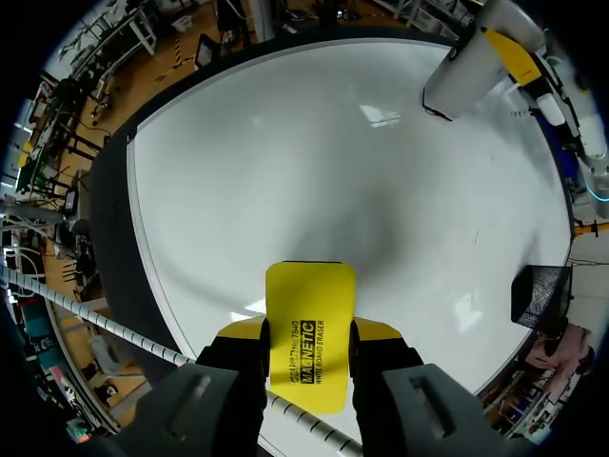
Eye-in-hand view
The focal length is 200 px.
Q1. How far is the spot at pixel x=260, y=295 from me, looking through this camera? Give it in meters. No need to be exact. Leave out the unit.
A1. 0.16

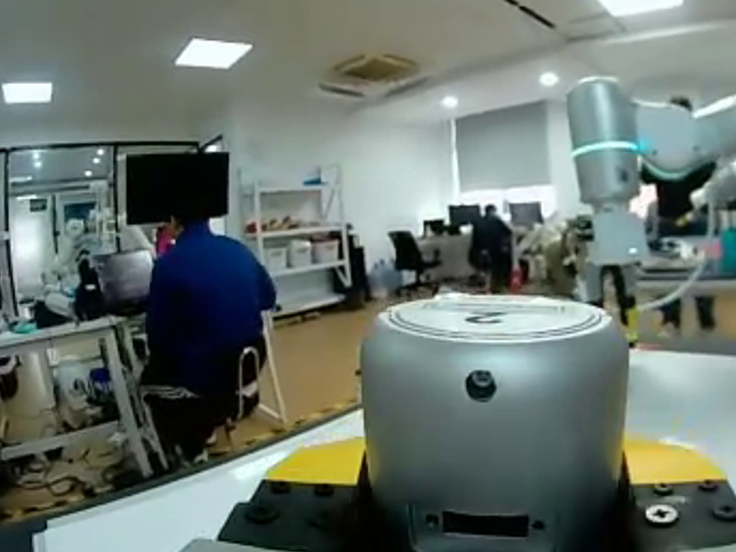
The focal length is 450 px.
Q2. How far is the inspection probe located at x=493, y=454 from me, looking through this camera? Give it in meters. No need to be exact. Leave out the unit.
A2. 0.07

